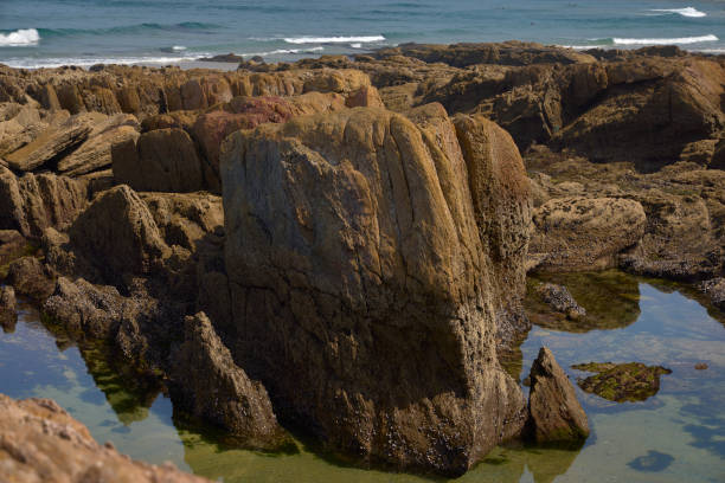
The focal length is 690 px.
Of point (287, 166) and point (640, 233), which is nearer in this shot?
point (287, 166)

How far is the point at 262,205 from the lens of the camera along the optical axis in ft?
23.5

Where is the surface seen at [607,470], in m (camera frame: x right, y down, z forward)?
(2.17, 2.03, 6.09)

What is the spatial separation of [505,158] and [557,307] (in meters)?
2.37

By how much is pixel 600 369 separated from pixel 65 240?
769 centimetres

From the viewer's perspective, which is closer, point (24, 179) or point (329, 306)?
point (329, 306)

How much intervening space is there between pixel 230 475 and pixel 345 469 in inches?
38.7

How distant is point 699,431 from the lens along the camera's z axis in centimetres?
676

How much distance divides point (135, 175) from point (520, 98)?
1144 cm

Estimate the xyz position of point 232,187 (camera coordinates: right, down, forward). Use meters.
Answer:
(-1.44, -0.60, 7.62)

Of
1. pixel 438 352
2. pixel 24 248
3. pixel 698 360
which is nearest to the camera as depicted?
pixel 438 352

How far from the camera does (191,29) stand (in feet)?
204

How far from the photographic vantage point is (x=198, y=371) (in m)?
6.72

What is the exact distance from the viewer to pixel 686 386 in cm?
759

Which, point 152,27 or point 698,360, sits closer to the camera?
point 698,360

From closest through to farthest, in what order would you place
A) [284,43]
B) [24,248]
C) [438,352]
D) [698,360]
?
1. [438,352]
2. [698,360]
3. [24,248]
4. [284,43]

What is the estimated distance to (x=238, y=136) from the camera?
25.3ft

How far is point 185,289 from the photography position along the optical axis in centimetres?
896

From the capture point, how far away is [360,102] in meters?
12.9

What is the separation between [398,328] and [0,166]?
9.09m

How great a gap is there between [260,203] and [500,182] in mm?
3264

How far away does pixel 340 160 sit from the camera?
21.7 feet

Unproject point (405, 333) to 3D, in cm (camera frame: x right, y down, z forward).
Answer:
(40, 85, 634)
